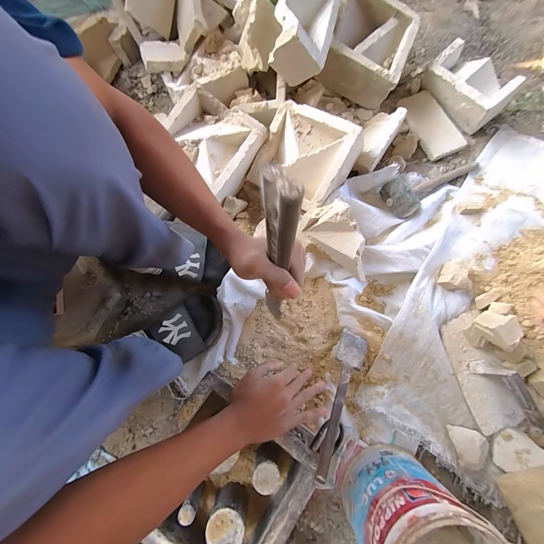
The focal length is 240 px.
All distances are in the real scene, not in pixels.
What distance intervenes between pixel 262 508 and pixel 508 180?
3.077ft

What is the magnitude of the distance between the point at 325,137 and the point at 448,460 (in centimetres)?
71.3

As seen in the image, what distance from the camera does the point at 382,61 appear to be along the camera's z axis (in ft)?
2.012

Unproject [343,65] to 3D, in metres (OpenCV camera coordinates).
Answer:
(0.174, -0.502, 0.587)

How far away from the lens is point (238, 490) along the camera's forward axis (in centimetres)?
43.5

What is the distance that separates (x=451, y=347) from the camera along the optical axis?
0.530 metres

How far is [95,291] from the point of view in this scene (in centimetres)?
49.5

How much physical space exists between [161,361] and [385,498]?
1.389 ft

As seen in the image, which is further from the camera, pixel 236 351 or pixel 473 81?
pixel 473 81

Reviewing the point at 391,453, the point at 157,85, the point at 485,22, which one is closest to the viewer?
the point at 391,453

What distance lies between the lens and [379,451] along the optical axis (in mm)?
471

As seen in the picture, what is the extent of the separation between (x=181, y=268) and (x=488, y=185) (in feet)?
2.671

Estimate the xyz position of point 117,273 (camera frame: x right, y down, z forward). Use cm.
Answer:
(-36.6, 0.4, 57.0)

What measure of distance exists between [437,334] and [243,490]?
19.46 inches

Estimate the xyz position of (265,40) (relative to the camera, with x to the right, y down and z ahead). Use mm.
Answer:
(-14, -535, 557)

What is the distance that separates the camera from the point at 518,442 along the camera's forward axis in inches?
18.47

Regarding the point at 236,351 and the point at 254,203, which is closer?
the point at 236,351

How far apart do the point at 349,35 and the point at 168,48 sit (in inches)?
18.16

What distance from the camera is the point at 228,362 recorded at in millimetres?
541

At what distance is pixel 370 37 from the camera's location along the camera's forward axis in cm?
57.6

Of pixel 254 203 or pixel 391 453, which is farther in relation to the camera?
pixel 254 203

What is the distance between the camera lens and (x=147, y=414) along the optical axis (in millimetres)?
526

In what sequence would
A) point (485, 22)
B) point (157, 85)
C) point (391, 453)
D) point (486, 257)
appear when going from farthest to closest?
point (485, 22)
point (157, 85)
point (486, 257)
point (391, 453)
